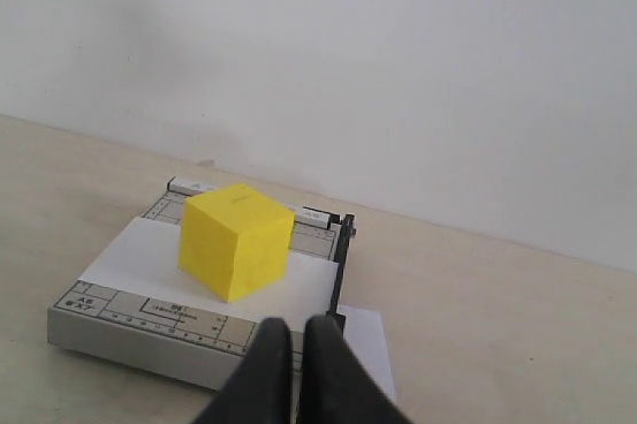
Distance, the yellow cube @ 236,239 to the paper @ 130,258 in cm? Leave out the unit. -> 10.8
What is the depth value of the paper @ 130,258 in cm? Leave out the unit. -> 45.0
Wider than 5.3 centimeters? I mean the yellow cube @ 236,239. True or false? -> True.
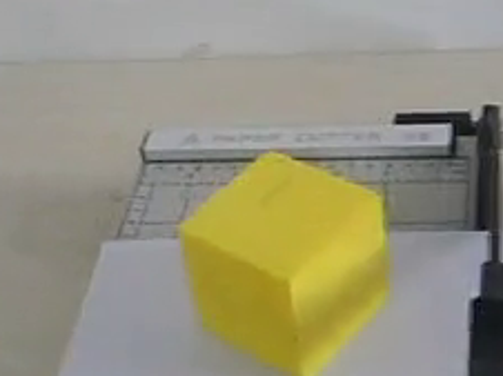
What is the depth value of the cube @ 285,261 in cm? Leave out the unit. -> 42.3
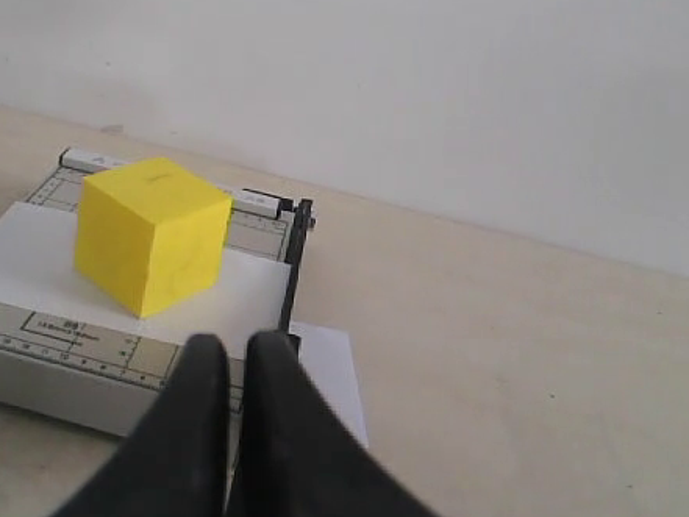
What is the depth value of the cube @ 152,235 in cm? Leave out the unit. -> 39.6
